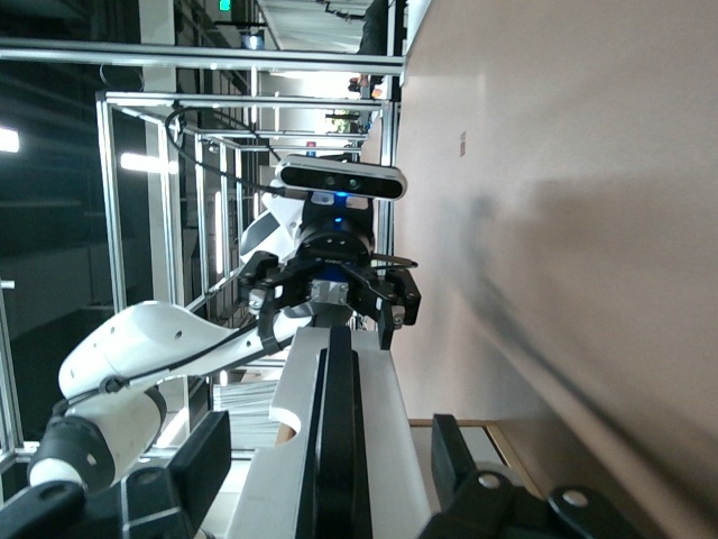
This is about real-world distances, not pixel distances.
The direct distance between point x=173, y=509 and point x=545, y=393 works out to 29.2cm.
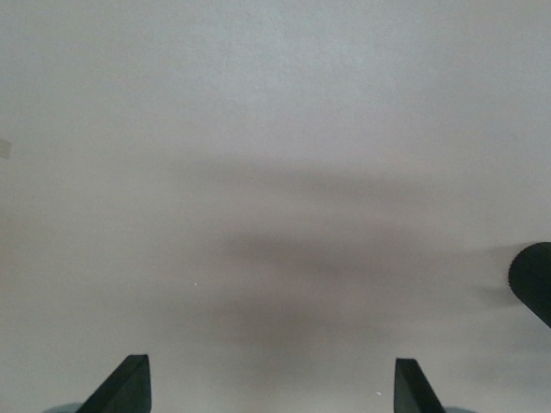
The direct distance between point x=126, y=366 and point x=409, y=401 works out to 9.4cm.
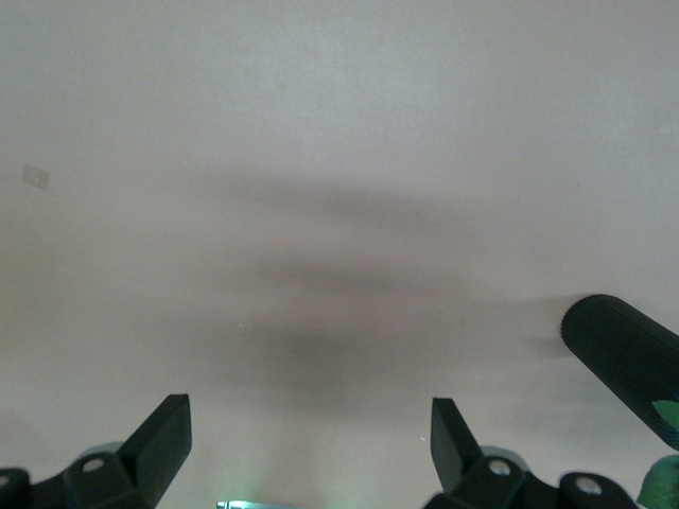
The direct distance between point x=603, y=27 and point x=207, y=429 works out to 72.7cm.
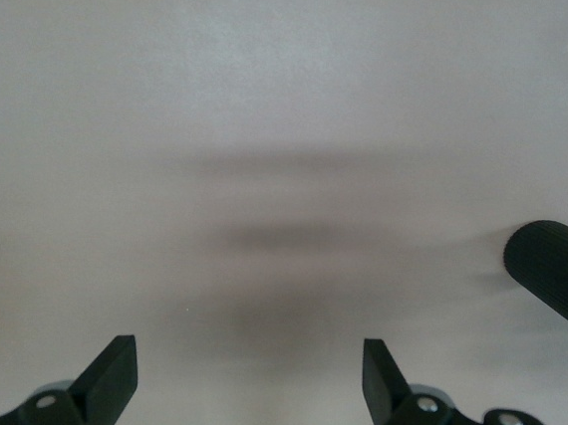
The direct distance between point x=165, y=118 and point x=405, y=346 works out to 45.5cm.
